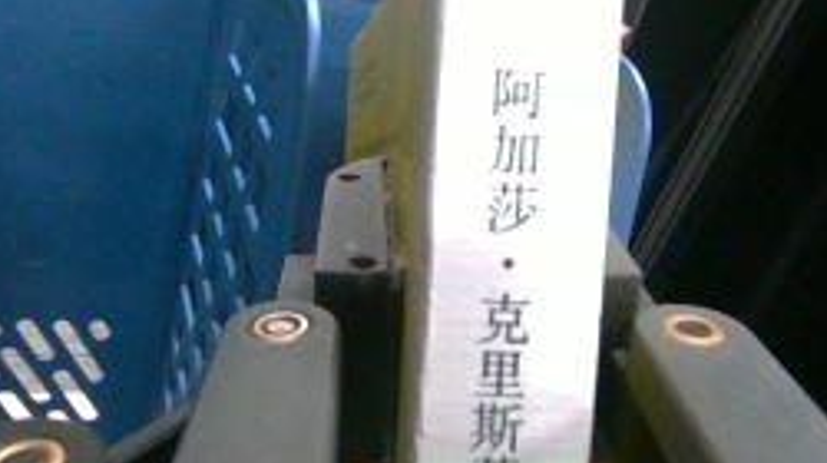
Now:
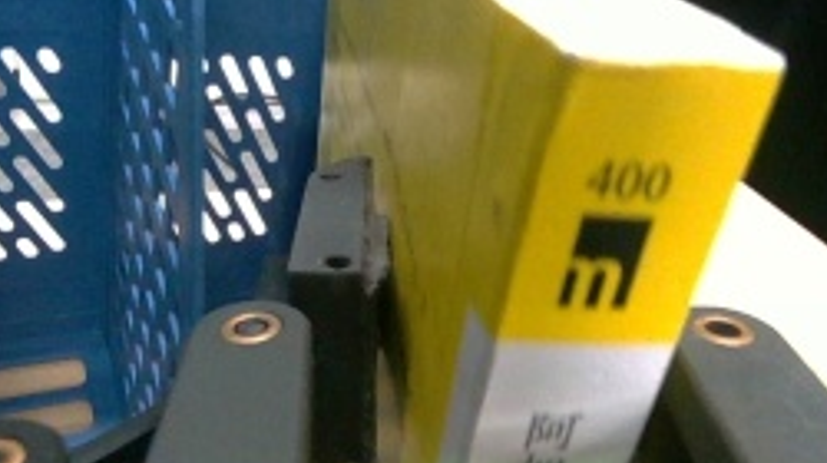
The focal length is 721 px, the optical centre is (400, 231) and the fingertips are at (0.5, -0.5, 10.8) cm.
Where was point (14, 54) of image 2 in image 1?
[67, 325]
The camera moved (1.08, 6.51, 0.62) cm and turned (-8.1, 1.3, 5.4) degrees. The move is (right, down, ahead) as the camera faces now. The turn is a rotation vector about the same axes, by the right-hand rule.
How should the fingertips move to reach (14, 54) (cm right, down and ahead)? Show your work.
Same point in image 1: (67, 325)
Lens distortion: small
Without the rotation = (67, 325) rotated by (8.1, -1.3, -5.4) degrees = (56, 255)
Disparity in y = 255 − 54 = 201 px
Pixels from centre = 255 − 231 = 24 px
Depth = (focal length × move down − pixels from centre × move ahead) ÷ disparity = (721 × 6.51 − 24 × 0.62) ÷ 201 = (4693.71 − 14.88) ÷ 201 = 4678.83 ÷ 201 = 23.3 cm
Right of the camera = (x − centre x) × depth ÷ focal length = (14 − 400) × 23.3 ÷ 721 = -12.5 cm
Down from the camera = (y − centre y) × depth ÷ focal length = (54 − 231) × 23.3 ÷ 721 = -5.7 cm
From the fingertips = (right, down, depth) − fingertips = (-12.5, -5.7, 23.3) − (0.5, -0.5, 10.8) = (-13.0, -5.2, 12.5) cm
Between the fingers? no
